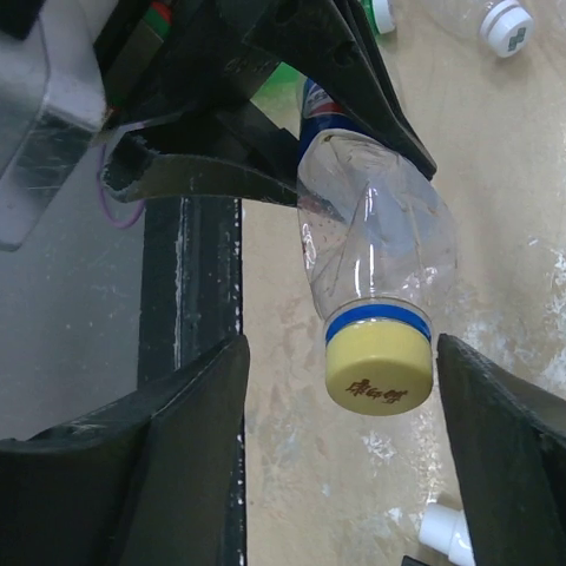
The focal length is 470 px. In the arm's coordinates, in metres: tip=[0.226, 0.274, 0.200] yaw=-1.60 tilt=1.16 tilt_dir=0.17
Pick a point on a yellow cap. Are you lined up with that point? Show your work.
Yellow cap: at (380, 372)
Where the gripper would land if it went straight down: (342, 346)
Error right in the picture: about 0.021 m
Error up in the picture: about -0.010 m
Picture right, in the arm's axes = (cos(yaw), sin(yaw)) = (cos(-1.60), sin(-1.60)) = (-0.029, -1.000)
Picture up, in the arm's axes = (-sin(yaw), cos(yaw)) = (1.000, -0.029)
Move = error right * picture right + error up * picture up = 0.021 * (-0.029, -1.000) + (-0.010) * (1.000, -0.029) = (-0.011, -0.021) m
New position = tip + move = (0.226, 0.274) + (-0.011, -0.021) = (0.215, 0.253) m
Distance to move = sqrt((-0.011)^2 + (-0.021)^2) = 0.024 m
Lined up (within 0.02 m)? 0.024 >= 0.02, so no
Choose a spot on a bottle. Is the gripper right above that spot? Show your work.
Bottle: at (377, 226)
Where the gripper would land if it went straight down: (342, 346)
Error right in the picture: about 0.018 m
Error up in the picture: about 0.033 m
Picture right, in the arm's axes = (cos(yaw), sin(yaw)) = (cos(-1.60), sin(-1.60)) = (-0.029, -1.000)
Picture up, in the arm's axes = (-sin(yaw), cos(yaw)) = (1.000, -0.029)
Move = error right * picture right + error up * picture up = 0.018 * (-0.029, -1.000) + 0.033 * (1.000, -0.029) = (0.032, -0.019) m
New position = tip + move = (0.226, 0.274) + (0.032, -0.019) = (0.258, 0.255) m
Distance to move = sqrt(0.032^2 + (-0.019)^2) = 0.037 m
Lined up (within 0.02 m)? 0.037 >= 0.02, so no
